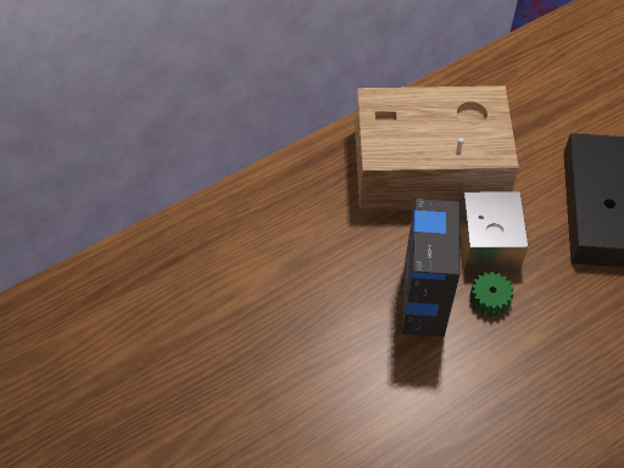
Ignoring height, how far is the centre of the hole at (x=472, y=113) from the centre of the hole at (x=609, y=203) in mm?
155
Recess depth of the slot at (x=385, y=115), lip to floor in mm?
10
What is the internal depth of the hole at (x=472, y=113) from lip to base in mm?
10
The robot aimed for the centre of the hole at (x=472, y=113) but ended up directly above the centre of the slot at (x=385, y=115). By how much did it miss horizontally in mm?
85
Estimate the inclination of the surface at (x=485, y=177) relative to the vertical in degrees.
0
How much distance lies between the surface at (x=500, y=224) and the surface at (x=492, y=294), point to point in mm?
67
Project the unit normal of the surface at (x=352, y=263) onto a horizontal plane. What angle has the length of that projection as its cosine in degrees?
90
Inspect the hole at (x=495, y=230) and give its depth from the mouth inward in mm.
4
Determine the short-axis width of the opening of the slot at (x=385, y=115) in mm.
11
